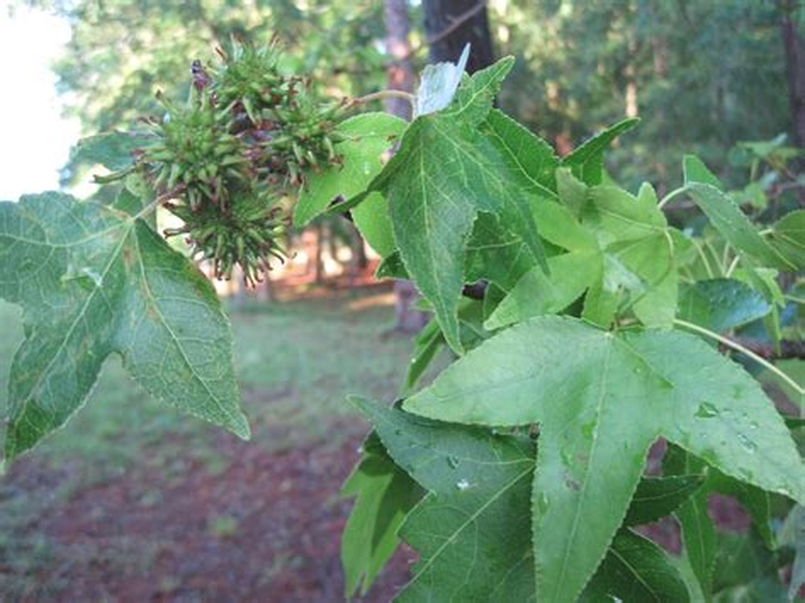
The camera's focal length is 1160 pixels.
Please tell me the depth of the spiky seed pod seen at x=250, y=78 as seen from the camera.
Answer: Somewhere near 36.9 cm.
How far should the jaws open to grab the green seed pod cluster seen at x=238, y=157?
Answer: Probably around 6.2 cm.
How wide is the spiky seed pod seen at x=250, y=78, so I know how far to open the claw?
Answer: roughly 2.5 cm
